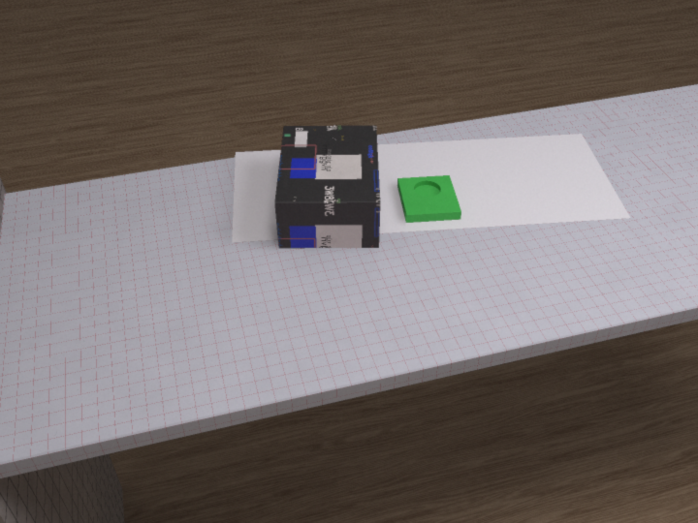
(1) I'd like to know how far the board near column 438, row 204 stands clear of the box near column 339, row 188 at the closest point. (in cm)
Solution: 3
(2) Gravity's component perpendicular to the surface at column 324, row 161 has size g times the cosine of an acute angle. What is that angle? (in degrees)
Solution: 0
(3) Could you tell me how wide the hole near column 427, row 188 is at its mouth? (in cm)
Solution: 4
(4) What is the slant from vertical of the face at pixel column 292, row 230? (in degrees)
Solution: 0
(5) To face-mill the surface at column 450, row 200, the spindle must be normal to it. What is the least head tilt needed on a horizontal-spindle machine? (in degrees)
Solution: 90
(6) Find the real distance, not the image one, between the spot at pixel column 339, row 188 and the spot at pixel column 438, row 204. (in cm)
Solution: 18
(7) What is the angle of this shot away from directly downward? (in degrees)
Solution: 48
